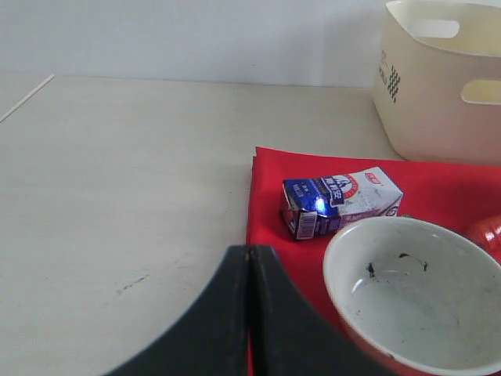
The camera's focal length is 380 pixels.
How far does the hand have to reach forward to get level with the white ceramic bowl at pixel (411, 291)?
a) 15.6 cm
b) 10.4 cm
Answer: a
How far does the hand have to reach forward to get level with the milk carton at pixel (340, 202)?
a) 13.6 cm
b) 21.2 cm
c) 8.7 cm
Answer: b
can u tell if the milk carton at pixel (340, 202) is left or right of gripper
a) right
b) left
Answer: a
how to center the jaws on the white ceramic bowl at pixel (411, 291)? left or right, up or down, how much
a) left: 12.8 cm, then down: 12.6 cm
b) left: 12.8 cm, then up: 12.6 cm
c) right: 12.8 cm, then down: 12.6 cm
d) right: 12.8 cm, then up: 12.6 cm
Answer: c
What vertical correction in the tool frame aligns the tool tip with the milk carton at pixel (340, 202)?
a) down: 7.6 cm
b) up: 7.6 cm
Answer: a
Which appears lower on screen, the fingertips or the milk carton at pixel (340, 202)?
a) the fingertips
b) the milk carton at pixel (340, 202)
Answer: a
